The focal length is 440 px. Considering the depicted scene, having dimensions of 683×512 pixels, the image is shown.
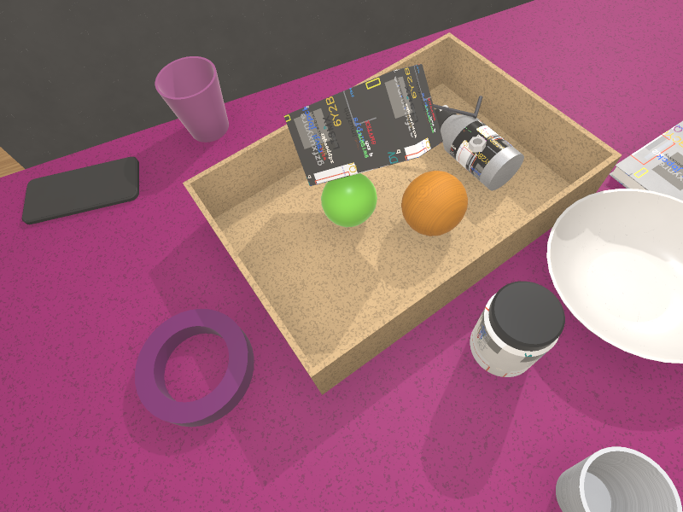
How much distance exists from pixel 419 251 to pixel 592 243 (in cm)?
18.6

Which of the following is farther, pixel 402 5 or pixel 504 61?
pixel 402 5

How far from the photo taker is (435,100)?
60.7 cm

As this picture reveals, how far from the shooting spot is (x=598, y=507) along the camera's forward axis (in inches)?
14.53

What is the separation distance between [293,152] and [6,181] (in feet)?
1.343

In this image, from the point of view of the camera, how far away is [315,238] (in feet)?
1.702

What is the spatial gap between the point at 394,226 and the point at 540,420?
0.814 feet

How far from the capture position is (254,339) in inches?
18.50

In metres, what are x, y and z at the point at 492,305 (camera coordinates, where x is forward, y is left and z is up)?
(0.364, -0.124, -0.041)

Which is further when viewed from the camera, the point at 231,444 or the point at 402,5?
the point at 402,5

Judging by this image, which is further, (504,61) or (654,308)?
(504,61)

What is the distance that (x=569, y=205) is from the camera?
47.3cm

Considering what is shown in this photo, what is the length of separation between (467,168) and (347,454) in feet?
1.118

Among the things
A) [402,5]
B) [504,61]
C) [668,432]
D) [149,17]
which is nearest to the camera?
[668,432]

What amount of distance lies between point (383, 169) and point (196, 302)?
0.277 m

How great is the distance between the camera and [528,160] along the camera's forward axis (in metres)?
0.545

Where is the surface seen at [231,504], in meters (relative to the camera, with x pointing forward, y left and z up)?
(0.398, 0.099, -0.224)

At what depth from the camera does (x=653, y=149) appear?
1.701 feet

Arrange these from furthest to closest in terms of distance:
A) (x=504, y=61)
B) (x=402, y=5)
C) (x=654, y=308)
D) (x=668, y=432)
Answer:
(x=402, y=5) > (x=504, y=61) > (x=654, y=308) > (x=668, y=432)

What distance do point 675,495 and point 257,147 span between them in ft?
1.566

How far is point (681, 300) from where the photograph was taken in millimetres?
444

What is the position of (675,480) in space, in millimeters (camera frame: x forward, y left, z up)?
(377, -285, -191)

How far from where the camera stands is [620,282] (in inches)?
18.09
